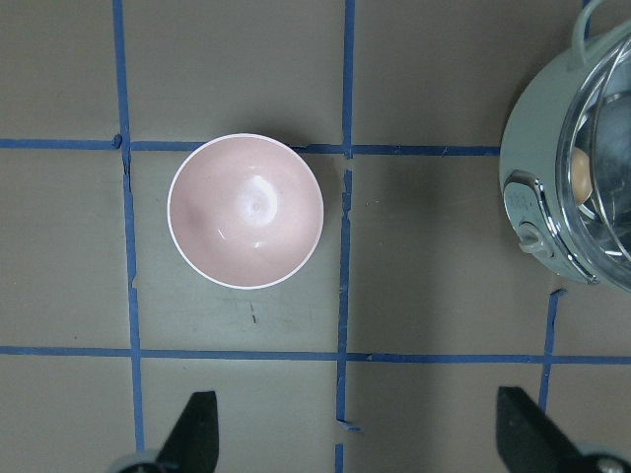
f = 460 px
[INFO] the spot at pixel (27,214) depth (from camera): 504 mm
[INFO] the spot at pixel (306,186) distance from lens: 460 mm
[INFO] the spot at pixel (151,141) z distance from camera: 491 mm
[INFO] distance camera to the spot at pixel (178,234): 446 mm
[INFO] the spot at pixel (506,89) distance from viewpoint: 480 mm
